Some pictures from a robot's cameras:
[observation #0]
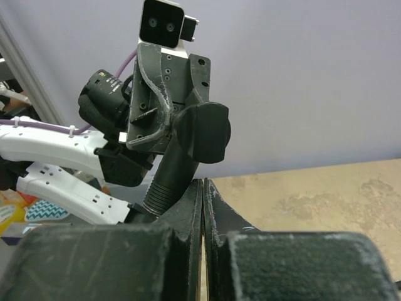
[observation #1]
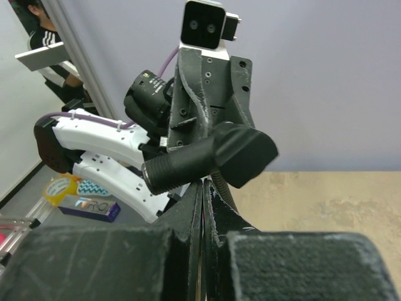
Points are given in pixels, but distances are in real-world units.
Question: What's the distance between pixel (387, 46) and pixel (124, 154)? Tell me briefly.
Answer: Straight line: 563 mm.

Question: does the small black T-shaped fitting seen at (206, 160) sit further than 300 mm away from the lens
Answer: no

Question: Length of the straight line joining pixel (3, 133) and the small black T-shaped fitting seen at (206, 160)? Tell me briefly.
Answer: It comes to 2627 mm.

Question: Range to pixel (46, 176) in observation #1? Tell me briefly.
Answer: Depth: 2313 mm.

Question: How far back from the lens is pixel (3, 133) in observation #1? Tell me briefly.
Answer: The depth is 2092 mm.

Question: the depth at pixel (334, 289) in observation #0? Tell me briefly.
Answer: 29 mm from the camera.

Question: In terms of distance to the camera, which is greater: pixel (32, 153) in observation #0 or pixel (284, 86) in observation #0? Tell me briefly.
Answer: Pixel (284, 86) in observation #0 is further away.

